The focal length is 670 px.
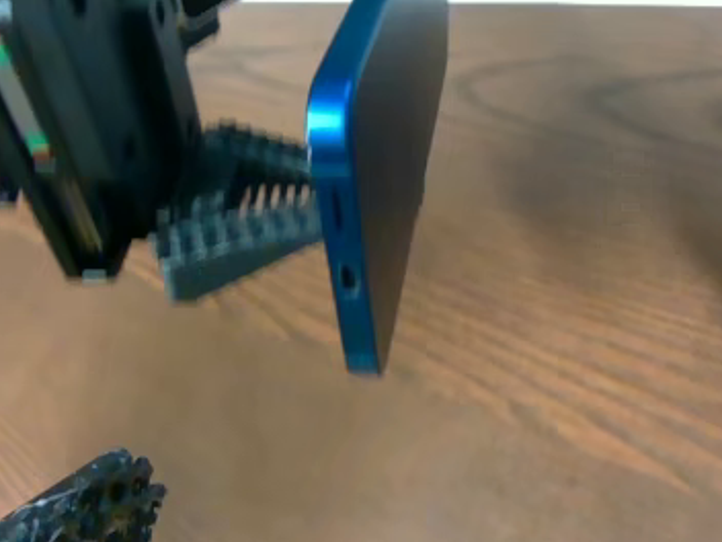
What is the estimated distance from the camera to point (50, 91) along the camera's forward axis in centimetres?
15.0

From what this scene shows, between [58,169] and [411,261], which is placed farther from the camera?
[411,261]

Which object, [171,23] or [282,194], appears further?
[282,194]

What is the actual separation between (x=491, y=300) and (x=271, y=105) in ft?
1.059

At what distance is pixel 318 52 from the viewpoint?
648mm

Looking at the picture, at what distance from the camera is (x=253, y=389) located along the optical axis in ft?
1.512

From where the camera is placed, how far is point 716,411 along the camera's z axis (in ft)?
1.068

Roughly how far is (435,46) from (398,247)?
0.268 ft

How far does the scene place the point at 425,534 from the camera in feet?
1.175

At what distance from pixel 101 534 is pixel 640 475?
0.305m

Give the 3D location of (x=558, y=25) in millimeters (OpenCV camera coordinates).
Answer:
(164, -202, 528)

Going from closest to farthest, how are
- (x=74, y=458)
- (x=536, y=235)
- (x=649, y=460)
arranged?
(x=649, y=460) < (x=536, y=235) < (x=74, y=458)

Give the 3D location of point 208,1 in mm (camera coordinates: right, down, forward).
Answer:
(-53, -95, 237)

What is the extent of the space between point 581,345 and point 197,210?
25.3cm

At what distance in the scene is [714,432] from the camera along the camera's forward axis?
32.1 centimetres

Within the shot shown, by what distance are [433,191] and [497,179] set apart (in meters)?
0.048

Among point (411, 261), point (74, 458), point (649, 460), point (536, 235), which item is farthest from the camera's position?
point (74, 458)

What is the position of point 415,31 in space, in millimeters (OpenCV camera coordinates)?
(14, -59, 163)

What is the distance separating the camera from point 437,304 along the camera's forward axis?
1.418 feet

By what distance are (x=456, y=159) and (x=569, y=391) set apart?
0.670 ft

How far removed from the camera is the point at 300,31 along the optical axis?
683 millimetres

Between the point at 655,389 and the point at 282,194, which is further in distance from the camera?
the point at 655,389

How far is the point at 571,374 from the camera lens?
1.210 feet
